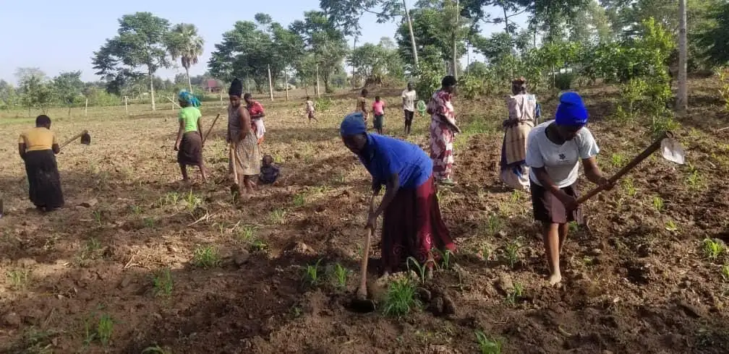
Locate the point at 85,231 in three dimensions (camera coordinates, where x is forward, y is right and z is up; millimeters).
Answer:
(5102, -2939, -576)

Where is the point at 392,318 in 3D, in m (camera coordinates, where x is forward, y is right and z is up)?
(2.93, 0.17, -0.86)

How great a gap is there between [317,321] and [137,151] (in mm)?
9184

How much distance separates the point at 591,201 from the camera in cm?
503

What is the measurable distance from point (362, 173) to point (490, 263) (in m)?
3.75

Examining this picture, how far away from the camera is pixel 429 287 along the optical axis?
3314mm

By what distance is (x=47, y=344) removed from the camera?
2924 mm

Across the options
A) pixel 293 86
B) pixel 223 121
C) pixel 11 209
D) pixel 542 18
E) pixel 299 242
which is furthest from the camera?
pixel 293 86

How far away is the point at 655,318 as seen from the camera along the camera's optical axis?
2.84m

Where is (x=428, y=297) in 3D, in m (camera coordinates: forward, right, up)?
(3.13, 0.41, -0.78)

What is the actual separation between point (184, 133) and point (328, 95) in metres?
26.0

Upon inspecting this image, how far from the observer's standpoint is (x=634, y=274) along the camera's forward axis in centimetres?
345

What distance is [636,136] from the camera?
8.47 metres

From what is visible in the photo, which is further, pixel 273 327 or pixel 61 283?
pixel 61 283

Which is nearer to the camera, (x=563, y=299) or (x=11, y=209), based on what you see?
(x=563, y=299)

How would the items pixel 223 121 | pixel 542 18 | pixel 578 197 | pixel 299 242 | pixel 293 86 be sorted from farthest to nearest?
1. pixel 293 86
2. pixel 542 18
3. pixel 223 121
4. pixel 299 242
5. pixel 578 197

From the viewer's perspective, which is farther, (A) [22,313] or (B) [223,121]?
(B) [223,121]

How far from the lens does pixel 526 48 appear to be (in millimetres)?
26625

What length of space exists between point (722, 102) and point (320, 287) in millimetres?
11976

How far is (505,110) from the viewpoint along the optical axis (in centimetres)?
1435

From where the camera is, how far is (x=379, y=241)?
14.1 feet

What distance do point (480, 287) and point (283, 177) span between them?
467 cm

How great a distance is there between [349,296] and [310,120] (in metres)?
13.0
